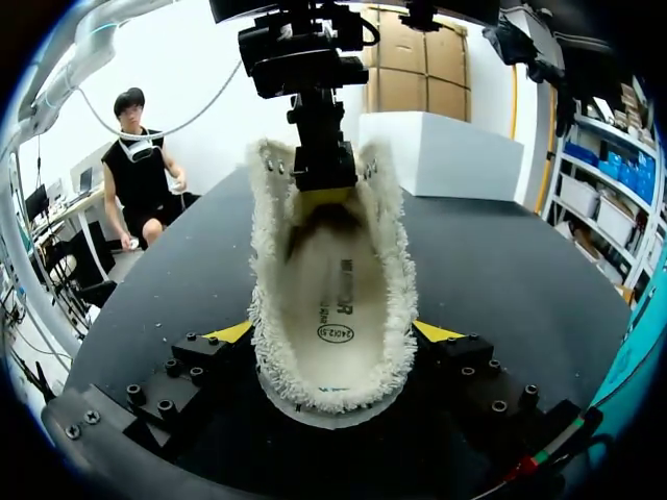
the printed insole seen at (336, 314) distance to camera (inches): 4.5
straight-line distance the surface at (344, 234) to the printed insole seen at (336, 314) (inches): 2.4
camera range to the surface at (468, 100) (inches): 44.6
Euclidean the surface at (332, 313)–the surface at (418, 235) (inches): 6.0
straight-line distance the surface at (468, 100) to the surface at (494, 284) (inches): 67.3
range to the surface at (494, 284) (inches): 6.2
camera depth of the surface at (344, 234) (inches): 6.2
